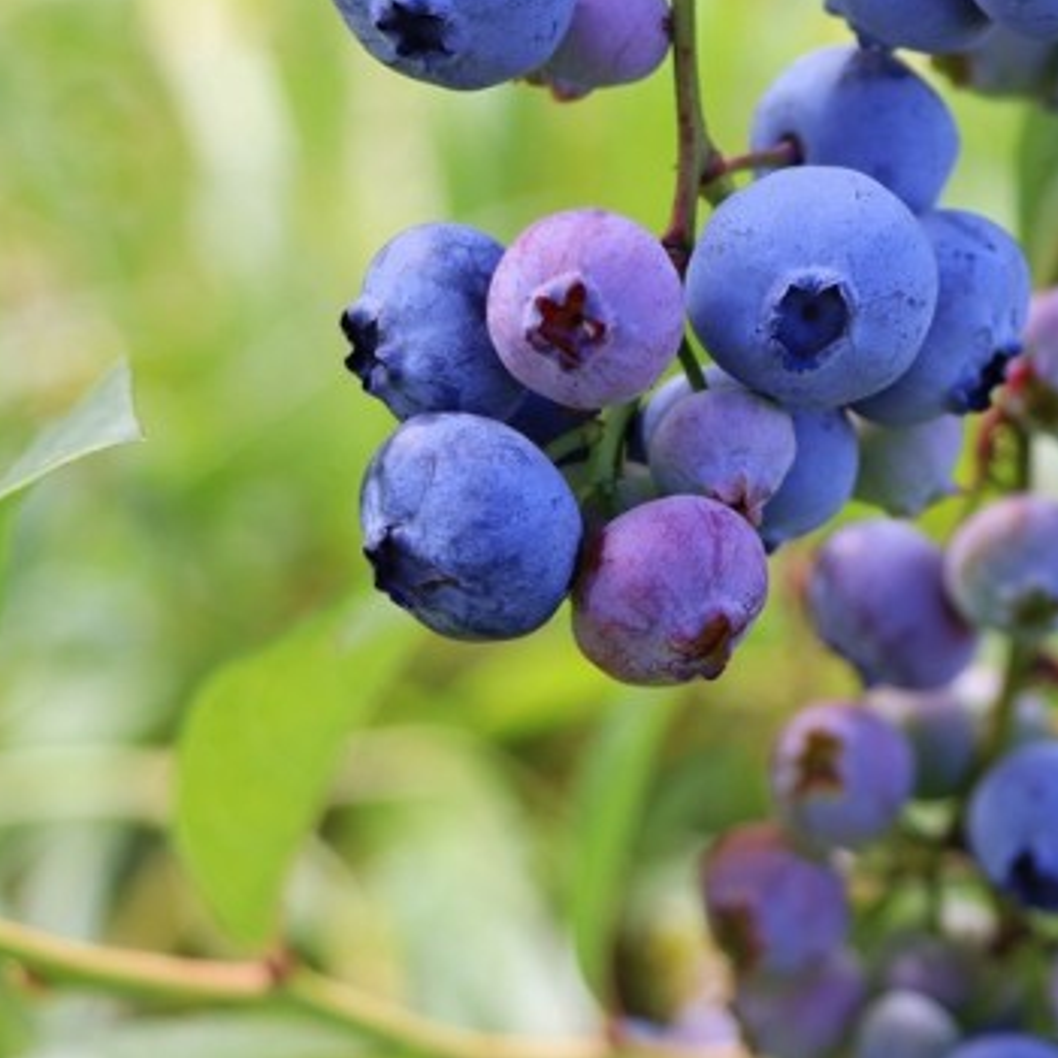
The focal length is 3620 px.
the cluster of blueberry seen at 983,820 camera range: 27 cm.
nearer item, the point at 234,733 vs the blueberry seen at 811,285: The blueberry seen at 811,285.
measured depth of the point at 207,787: 31 cm.
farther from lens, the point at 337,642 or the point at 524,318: The point at 337,642.
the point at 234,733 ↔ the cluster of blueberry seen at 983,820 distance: 7 cm.
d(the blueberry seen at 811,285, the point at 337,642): 10 cm.
